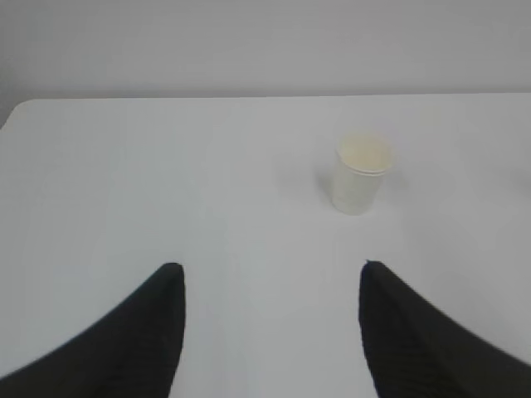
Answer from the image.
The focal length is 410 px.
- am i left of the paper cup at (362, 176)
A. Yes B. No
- A. Yes
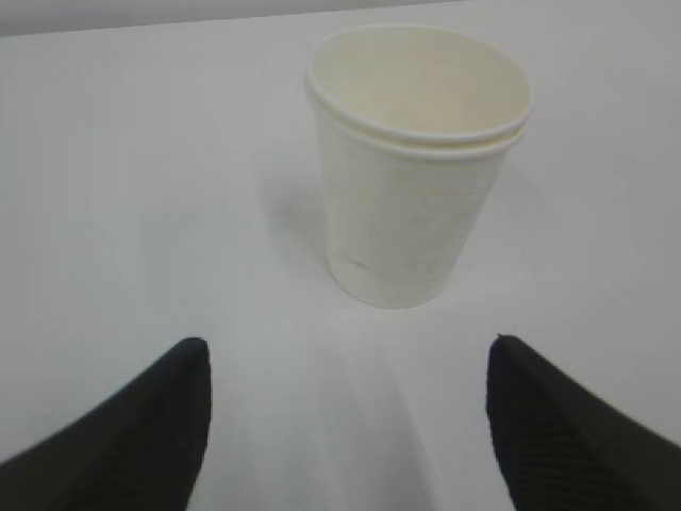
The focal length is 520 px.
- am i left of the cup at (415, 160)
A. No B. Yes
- B. Yes
